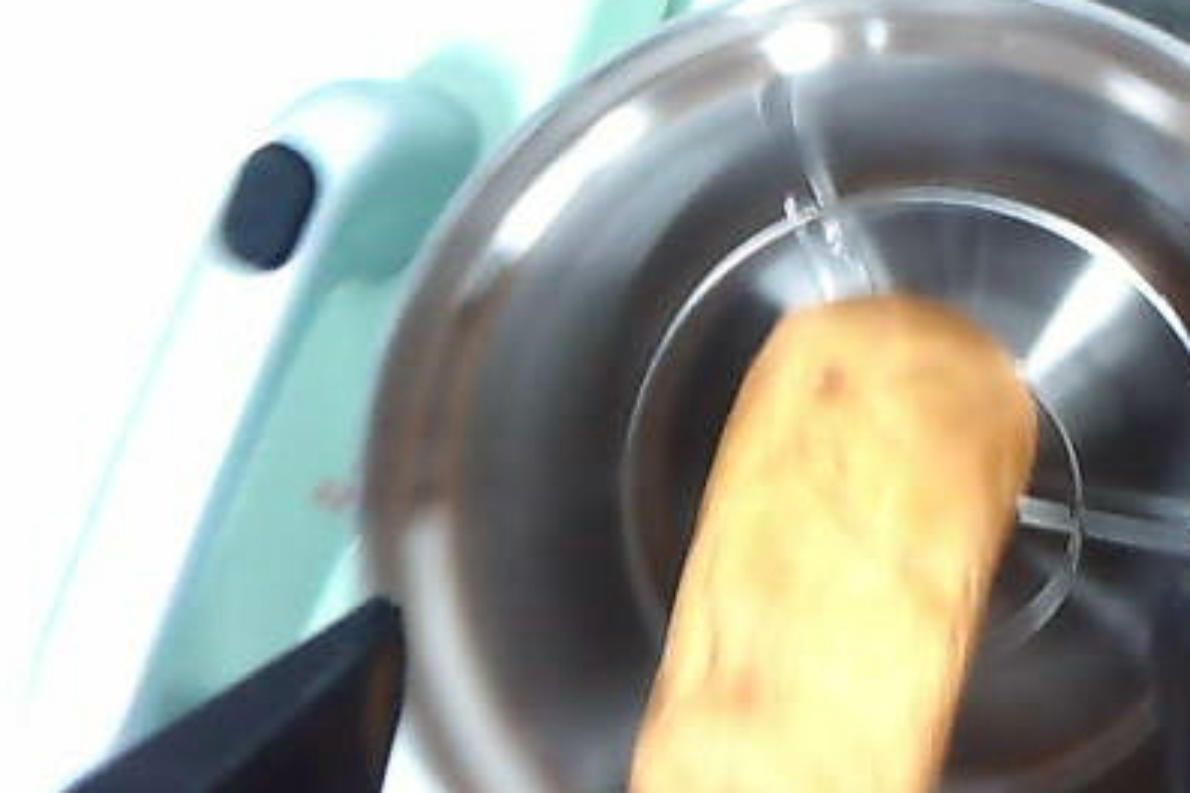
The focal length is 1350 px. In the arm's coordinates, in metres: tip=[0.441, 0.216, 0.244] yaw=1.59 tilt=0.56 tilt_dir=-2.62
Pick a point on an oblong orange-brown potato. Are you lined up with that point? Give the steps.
Oblong orange-brown potato: at (833, 584)
Spot straight below the gripper: (919, 584)
Gap right in the image ≈ -0.012 m
Gap up in the image ≈ -0.001 m
Image right, in the arm's axes = (cos(yaw), sin(yaw)) = (cos(1.59), sin(1.59)) = (-0.019, 1.000)
Image up, in the arm's axes = (-sin(yaw), cos(yaw)) = (-1.000, -0.019)
Move = gap right × image right + gap up × image up = -0.012 × (-0.019, 1.000) + (-0.001) × (-1.000, -0.019) = (0.001, -0.012) m
New position = tip + move = (0.441, 0.216) + (0.001, -0.012) = (0.442, 0.204) m
Length of the move = √(0.001² + (-0.012)²) = 0.012 m
Lined up (within 0.02 m)? 0.012 < 0.02, so yes
